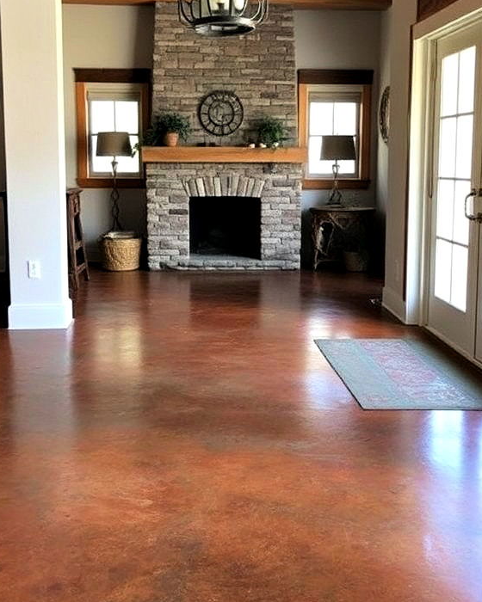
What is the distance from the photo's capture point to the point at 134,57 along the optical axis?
9.26m

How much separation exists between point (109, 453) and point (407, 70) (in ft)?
13.4

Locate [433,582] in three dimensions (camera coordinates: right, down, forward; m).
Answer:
(0.58, 0.86, 2.47)

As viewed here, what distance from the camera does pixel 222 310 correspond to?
6826mm

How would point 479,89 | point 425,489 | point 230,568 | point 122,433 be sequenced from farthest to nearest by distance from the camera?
point 479,89 > point 122,433 > point 425,489 > point 230,568

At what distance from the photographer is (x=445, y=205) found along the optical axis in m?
5.77

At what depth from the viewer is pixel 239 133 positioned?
9.21m

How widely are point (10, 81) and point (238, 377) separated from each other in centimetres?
283

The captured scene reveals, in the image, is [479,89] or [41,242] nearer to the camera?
[479,89]

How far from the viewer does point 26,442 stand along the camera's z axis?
12.0 feet

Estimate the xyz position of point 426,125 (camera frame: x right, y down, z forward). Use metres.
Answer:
(1.38, -1.30, 6.06)

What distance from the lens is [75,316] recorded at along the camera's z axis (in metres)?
6.53

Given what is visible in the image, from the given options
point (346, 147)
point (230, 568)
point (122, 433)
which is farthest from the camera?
point (346, 147)

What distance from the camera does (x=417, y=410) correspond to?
4.16m

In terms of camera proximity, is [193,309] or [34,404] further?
[193,309]

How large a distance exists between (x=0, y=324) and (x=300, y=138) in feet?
15.6

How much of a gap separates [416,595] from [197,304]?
15.8 feet

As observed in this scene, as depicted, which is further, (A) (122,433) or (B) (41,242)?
(B) (41,242)

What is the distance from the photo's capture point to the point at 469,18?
498cm

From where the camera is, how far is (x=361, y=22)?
30.7 feet

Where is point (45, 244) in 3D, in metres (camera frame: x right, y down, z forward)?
(-1.46, -0.42, 5.99)

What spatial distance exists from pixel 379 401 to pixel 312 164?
579 cm

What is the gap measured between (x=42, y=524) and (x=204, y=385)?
184 centimetres
